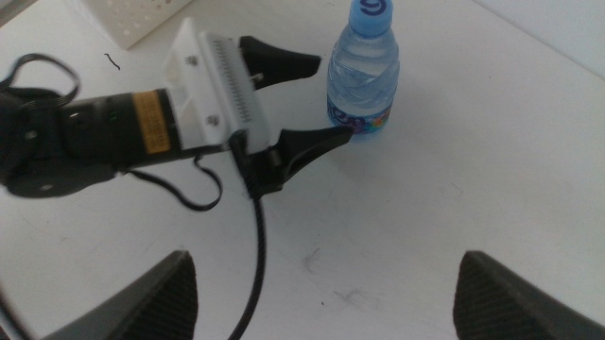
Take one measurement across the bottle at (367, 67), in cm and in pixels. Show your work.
Real size ≈ 5.8 cm
Endpoints: (328, 67), (399, 67)
Size in pixels = 399 - 328 = 71 px
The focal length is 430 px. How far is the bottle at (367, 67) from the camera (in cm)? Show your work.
Depth = focal length * real size / size in pixels = 430 * 5.8 / 71 = 35.1 cm
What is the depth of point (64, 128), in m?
0.27
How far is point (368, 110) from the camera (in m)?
0.38
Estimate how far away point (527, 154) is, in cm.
42.9
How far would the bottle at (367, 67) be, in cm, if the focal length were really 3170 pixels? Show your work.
Depth = focal length * real size / size in pixels = 3170 * 5.8 / 71 = 259.0 cm
